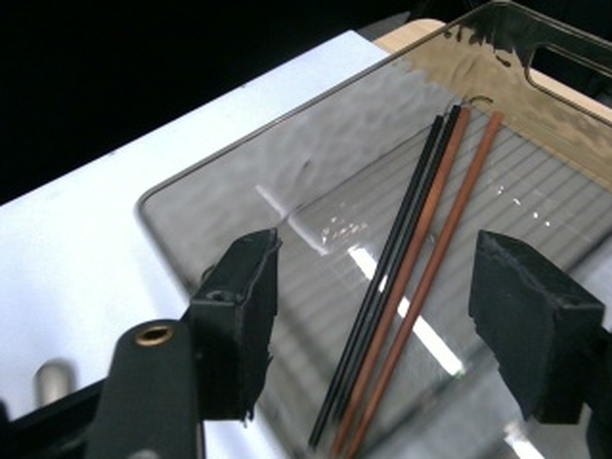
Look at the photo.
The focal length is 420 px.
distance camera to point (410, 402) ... 20.1 centimetres
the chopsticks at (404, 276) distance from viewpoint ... 23.9 centimetres
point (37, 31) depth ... 34.8 centimetres
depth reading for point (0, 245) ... 31.2 centimetres
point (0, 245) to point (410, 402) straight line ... 30.0 centimetres
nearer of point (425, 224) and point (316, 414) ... point (316, 414)
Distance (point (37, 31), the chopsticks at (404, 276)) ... 34.9 centimetres
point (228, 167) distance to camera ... 22.8 centimetres
